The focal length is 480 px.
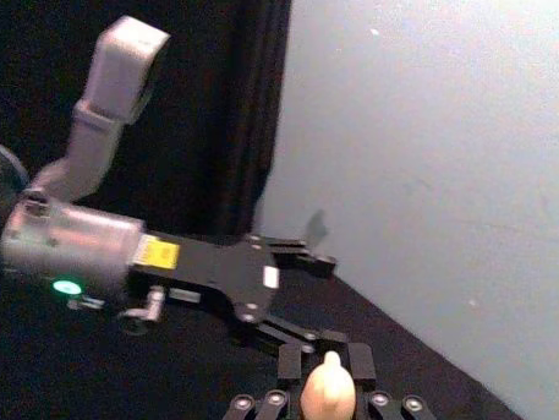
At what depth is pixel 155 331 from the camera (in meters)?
0.500

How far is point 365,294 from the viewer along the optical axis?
696 mm

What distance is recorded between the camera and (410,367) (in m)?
0.513

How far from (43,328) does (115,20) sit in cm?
57.9

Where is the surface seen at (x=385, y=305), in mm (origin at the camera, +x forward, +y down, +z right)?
(656, 131, 146)

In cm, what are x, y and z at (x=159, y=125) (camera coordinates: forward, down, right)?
(92.8, -16.1, -22.8)

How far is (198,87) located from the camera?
36.98 inches

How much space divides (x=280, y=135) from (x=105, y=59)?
0.733 metres

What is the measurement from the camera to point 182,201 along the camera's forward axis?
3.252 feet

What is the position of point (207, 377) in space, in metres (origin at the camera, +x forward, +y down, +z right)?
(0.438, 0.151, -0.065)

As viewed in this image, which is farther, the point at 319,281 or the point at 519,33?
the point at 319,281

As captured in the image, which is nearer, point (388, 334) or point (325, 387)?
point (325, 387)

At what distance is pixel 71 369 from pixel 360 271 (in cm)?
41.9

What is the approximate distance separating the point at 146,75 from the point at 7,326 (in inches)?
13.56

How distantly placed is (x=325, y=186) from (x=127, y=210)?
399 millimetres

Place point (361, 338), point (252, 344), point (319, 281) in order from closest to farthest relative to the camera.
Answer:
point (252, 344)
point (361, 338)
point (319, 281)

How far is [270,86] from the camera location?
0.948 m

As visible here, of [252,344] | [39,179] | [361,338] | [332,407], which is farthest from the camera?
[361,338]

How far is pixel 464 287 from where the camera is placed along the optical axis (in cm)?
53.9

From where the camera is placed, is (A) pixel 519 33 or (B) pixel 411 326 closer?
(A) pixel 519 33

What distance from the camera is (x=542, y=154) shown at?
1.510 feet

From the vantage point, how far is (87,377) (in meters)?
0.413

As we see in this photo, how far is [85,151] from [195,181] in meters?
0.727
